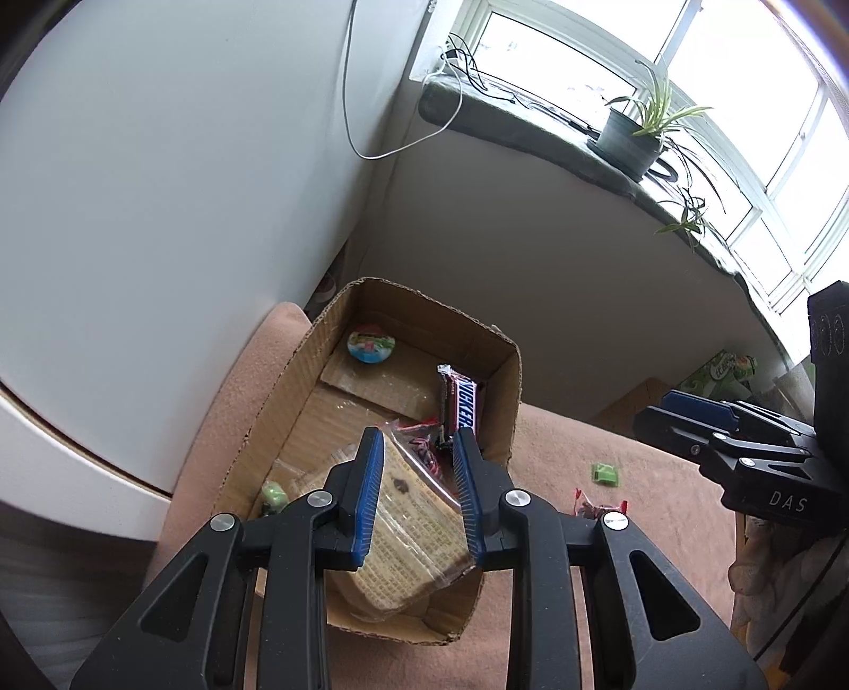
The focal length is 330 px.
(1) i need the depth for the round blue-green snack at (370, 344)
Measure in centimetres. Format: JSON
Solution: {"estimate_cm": 29.2}
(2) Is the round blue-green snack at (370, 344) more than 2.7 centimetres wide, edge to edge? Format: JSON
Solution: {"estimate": true}
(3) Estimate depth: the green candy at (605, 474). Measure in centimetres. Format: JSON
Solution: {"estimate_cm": 31.3}
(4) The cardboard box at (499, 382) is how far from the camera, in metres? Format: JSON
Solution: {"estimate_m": 0.303}
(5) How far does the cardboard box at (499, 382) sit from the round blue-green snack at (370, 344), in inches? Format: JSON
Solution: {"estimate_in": 5.0}
